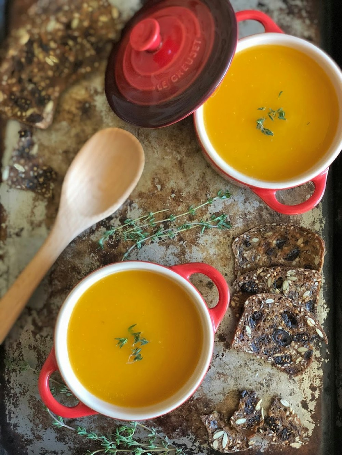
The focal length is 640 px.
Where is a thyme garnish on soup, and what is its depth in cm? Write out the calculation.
Position in the image: (271, 117)
Opposite edges: (261, 131), (282, 91)
Size in pixels = sqrt((282 - 261)**2 + (131 - 91)**2) = 45 px
True size ~ 2.7 cm
Depth = focal length * true size / size in pixels = 640 * 2.7 / 45 = 38.4 cm
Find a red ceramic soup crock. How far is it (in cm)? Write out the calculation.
Position in the image: (164, 404)
Opposite edges: (43, 402), (225, 281)
Size in pixels = sqrt((225 - 43)**2 + (402 - 281)**2) = 219 px
True size ~ 13.2 cm
Depth = focal length * true size / size in pixels = 640 * 13.2 / 219 = 38.6 cm
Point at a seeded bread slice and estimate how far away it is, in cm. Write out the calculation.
Position in the image: (278, 332)
Opposite edges: (242, 313), (313, 352)
Size in pixels = sqrt((313 - 242)**2 + (352 - 313)**2) = 81 px
True size ~ 5.3 cm
Depth = focal length * true size / size in pixels = 640 * 5.3 / 81 = 41.9 cm
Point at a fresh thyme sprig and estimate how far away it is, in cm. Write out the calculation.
Position in the image: (159, 227)
Opposite edges: (99, 242), (230, 196)
Size in pixels = sqrt((230 - 99)**2 + (242 - 196)**2) = 139 px
True size ~ 9.2 cm
Depth = focal length * true size / size in pixels = 640 * 9.2 / 139 = 42.4 cm
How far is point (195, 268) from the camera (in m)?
0.387
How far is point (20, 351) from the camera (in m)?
0.420
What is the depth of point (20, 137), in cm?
42.0
